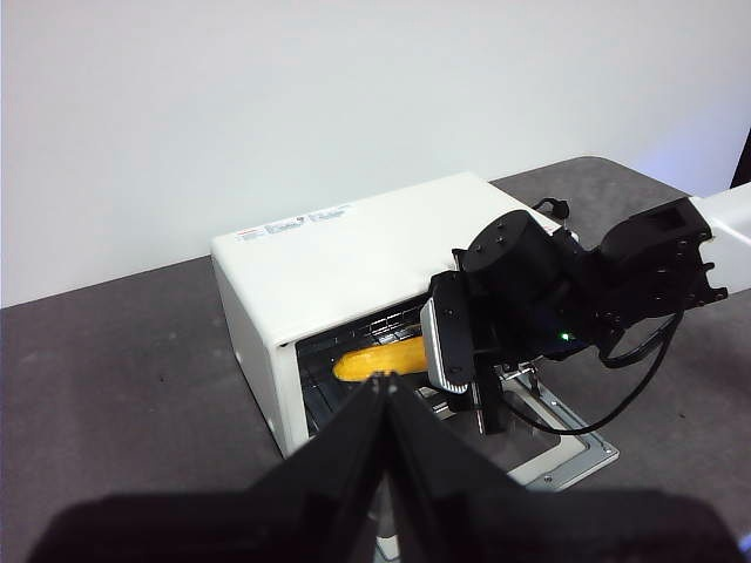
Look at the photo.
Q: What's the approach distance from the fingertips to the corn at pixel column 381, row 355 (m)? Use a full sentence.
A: The gripper's remaining advance to be level with the corn at pixel column 381, row 355 is 0.316 m.
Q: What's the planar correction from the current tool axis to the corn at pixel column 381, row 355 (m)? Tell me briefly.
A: You'd move 0.003 m left and 0.157 m down.
